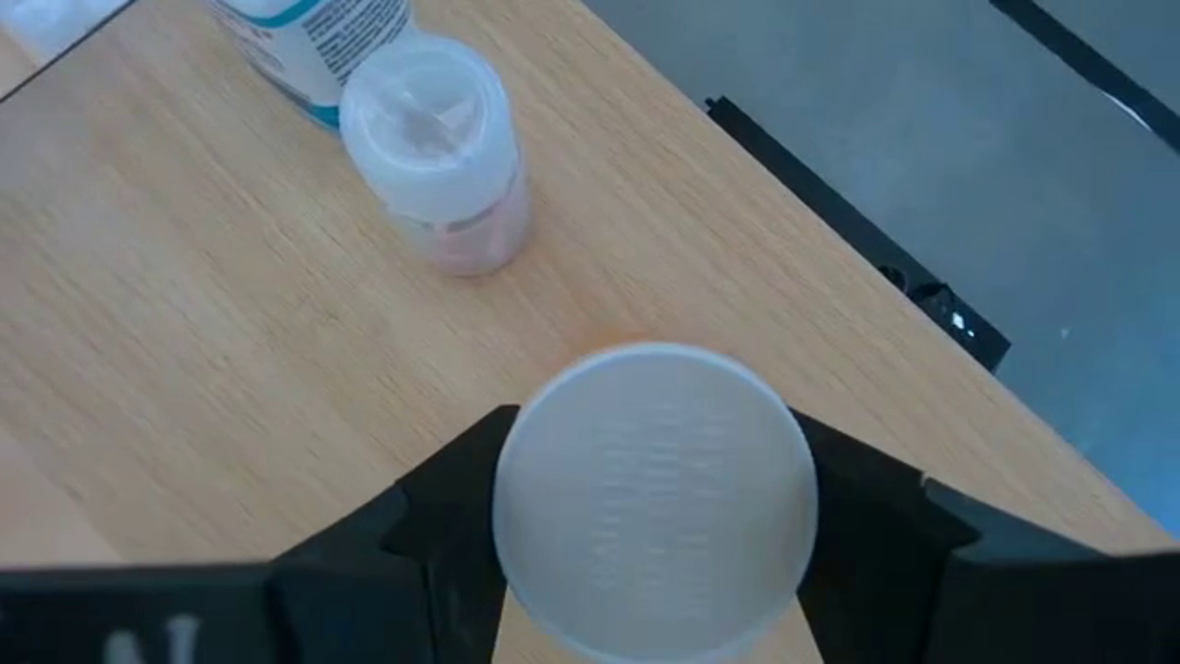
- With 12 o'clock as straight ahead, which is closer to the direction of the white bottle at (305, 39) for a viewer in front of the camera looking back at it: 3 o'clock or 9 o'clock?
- 3 o'clock
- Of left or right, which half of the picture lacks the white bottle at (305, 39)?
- right
